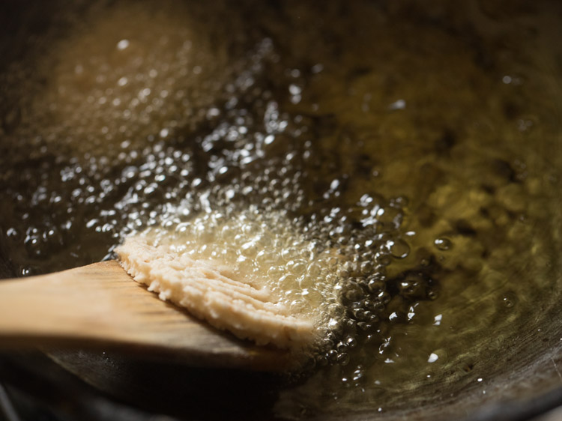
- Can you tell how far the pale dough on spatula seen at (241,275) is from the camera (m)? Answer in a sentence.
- The pale dough on spatula seen at (241,275) appears at a camera distance of 0.210 metres.
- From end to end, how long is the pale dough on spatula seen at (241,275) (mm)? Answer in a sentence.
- In the real world, the longest dimension of the pale dough on spatula seen at (241,275) is about 60 millimetres.
